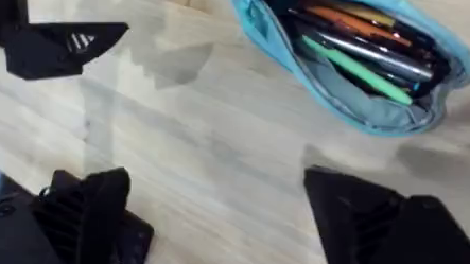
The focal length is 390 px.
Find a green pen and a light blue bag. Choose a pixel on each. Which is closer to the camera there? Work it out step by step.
Green pen: at (332, 54), depth: about 35.1 cm
Light blue bag: at (382, 117), depth: about 31.7 cm
Compare the depths: 31.7 < 35.1
Closer to the camera: light blue bag
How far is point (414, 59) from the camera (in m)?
0.331
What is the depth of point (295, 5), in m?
0.381
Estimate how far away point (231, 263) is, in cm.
47.7
